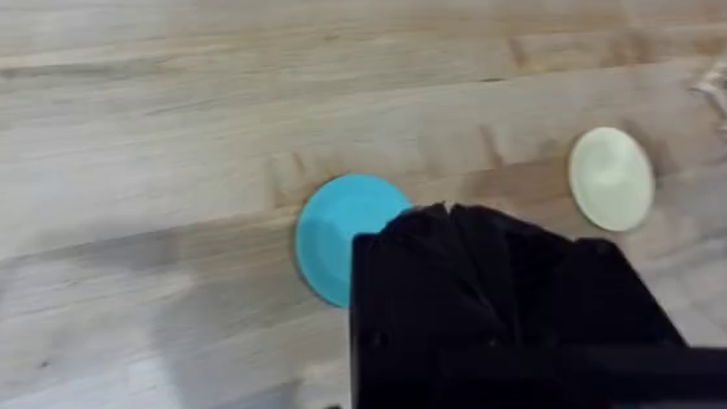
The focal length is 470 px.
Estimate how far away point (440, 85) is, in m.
0.470
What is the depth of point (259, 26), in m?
0.419
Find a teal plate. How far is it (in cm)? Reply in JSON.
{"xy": [356, 202], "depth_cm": 41.5}
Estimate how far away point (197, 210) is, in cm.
37.5
